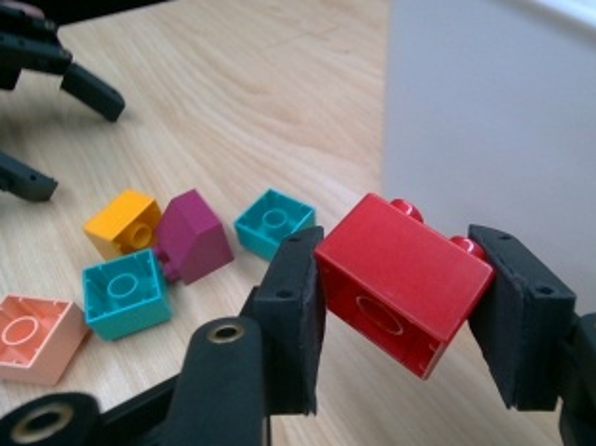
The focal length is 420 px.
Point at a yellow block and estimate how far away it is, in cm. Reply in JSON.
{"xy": [123, 223], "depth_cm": 20.6}
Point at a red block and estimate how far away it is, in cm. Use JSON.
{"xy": [401, 284], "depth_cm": 8.4}
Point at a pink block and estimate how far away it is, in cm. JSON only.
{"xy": [20, 337], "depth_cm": 18.1}
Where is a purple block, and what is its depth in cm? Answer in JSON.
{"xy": [194, 236], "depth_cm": 20.1}
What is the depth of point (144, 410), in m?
0.062
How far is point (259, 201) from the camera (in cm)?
22.9
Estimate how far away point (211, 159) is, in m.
0.285
